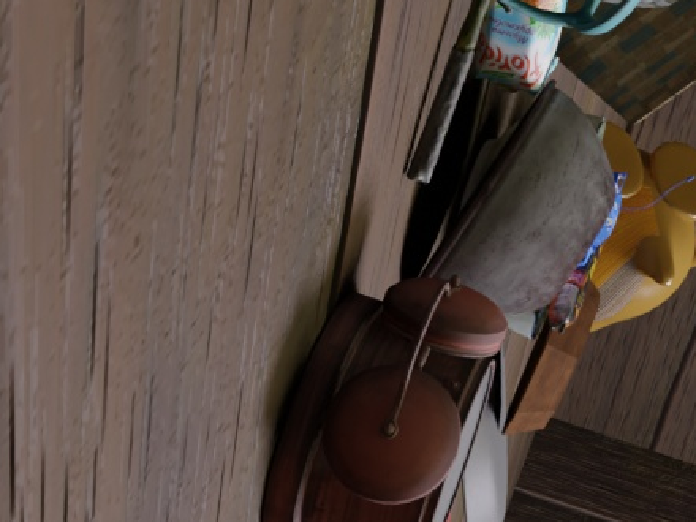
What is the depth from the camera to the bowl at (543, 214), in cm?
95.2
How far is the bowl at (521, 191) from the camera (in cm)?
81.3
